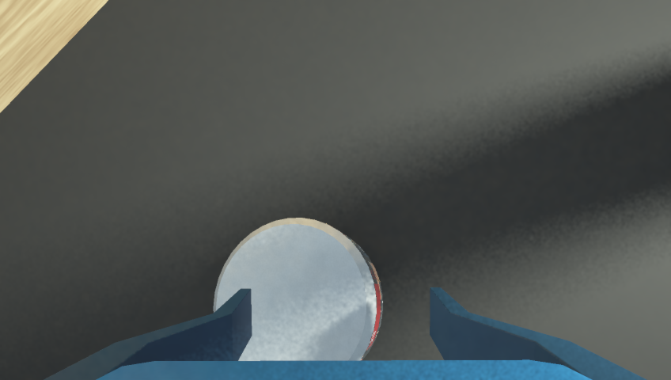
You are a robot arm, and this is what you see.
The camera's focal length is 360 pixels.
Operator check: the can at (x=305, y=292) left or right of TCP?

Left.

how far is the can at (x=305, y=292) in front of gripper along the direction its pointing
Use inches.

I'd say 1.3 in.

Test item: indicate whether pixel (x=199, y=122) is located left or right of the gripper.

It's left for pixel (x=199, y=122).

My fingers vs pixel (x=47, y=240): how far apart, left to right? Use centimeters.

I'd say 21.4 cm left.

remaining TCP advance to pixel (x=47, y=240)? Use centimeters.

Still 12.2 cm.

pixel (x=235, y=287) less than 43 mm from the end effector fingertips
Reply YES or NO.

NO

